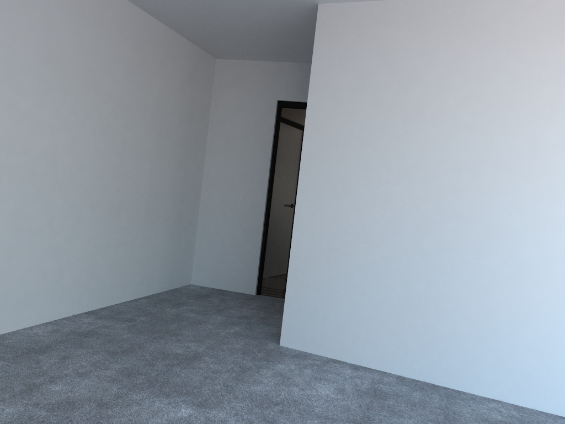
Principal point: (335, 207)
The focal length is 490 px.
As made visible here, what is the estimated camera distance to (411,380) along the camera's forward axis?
3128 mm

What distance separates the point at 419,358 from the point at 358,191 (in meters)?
1.17

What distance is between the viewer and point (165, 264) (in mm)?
4831

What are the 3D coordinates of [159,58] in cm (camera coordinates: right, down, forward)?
(-159, -134, 437)

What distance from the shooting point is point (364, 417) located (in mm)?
2511

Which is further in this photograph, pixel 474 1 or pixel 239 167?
pixel 239 167

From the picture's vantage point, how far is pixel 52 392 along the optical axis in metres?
2.38

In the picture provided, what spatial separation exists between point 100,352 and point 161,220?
187 cm

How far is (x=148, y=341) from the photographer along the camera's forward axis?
330 centimetres

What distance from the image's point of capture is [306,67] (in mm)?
5092

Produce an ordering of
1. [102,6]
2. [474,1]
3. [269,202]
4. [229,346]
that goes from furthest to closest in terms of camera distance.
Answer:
[269,202]
[102,6]
[229,346]
[474,1]

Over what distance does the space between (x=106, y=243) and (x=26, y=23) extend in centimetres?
172

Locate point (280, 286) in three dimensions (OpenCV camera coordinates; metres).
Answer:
(-0.68, 0.95, 5.86)

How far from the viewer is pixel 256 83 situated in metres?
5.22

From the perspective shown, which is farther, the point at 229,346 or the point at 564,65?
the point at 229,346

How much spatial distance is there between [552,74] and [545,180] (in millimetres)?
636

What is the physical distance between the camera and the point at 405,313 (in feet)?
10.5

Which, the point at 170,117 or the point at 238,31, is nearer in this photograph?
the point at 238,31

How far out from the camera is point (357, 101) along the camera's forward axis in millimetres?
3379

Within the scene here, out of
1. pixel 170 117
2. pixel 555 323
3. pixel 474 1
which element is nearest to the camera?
pixel 555 323

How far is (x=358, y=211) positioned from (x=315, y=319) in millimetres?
835

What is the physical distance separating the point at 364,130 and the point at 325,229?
0.75m

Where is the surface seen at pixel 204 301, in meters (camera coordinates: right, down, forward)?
(-1.26, 0.90, 4.65)
